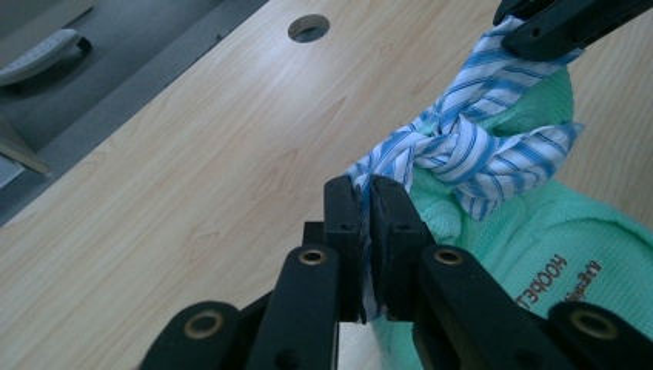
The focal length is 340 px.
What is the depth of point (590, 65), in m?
0.29
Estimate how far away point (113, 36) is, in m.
1.42
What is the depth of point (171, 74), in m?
1.23
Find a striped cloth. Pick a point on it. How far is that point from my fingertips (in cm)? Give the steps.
Where the fingertips would meet: at (355, 207), depth: about 11.4 cm
Striped cloth: at (490, 165), depth: about 10.8 cm
Ahead = object depth - fingertip depth = 10.8 - 11.4 = -0.6 cm
Right of the fingertips: about 4.4 cm
Down from the fingertips: about -1.4 cm
Total distance = sqrt(ahead^2 + right^2 + down^2) = sqrt((-0.6)^2 + 4.4^2 + (-1.4)^2) = 4.7 cm
